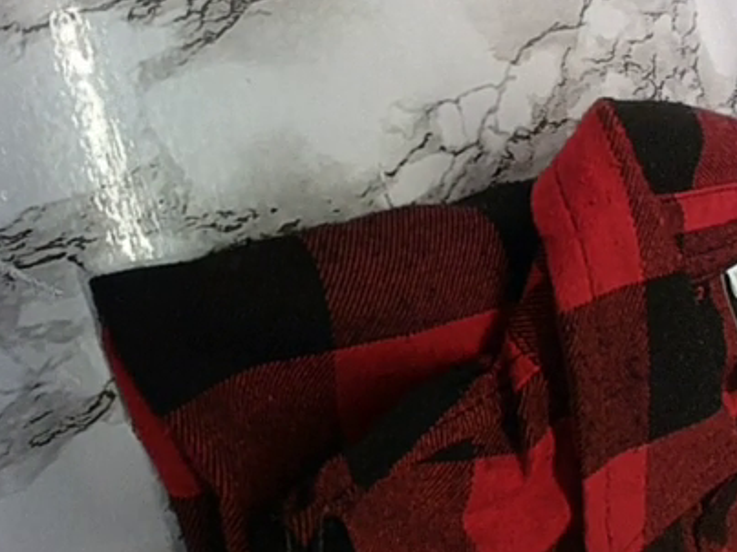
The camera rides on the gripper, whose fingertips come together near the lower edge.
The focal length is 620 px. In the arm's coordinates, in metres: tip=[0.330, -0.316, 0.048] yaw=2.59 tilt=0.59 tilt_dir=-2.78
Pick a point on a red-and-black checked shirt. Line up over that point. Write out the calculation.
Red-and-black checked shirt: pixel (551, 412)
Where the gripper would land: (266, 500)
Gap right in the image ≈ 0.058 m
Gap up in the image ≈ 0.013 m
Image right, in the arm's axes = (cos(yaw), sin(yaw)) = (cos(2.59), sin(2.59)) = (-0.852, 0.524)
Image up, in the arm's axes = (-sin(yaw), cos(yaw)) = (-0.524, -0.852)
Move = gap right × image right + gap up × image up = 0.058 × (-0.852, 0.524) + 0.013 × (-0.524, -0.852) = (-0.056, 0.019) m
Target = tip + move = (0.330, -0.316) + (-0.056, 0.019) = (0.274, -0.297) m
Distance to move = √((-0.056)² + 0.019²) = 0.059 m
Lined up already (within 0.02 m)? 0.059 ≥ 0.02, so no
